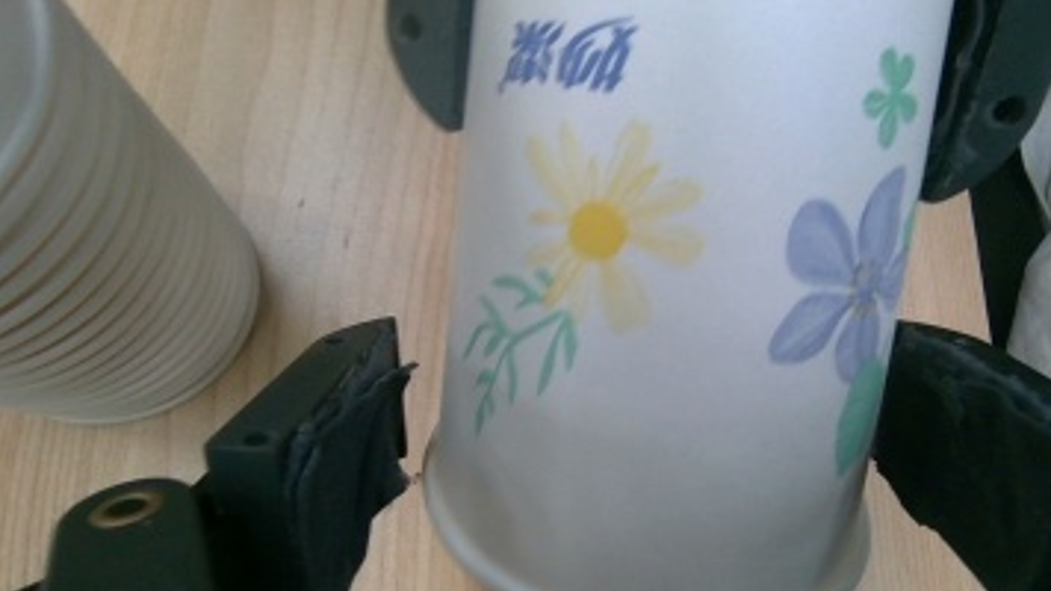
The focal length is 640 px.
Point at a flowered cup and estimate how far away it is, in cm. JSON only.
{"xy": [698, 125], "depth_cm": 5.6}
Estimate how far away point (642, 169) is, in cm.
5.7
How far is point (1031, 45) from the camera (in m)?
0.07
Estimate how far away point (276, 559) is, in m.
0.06
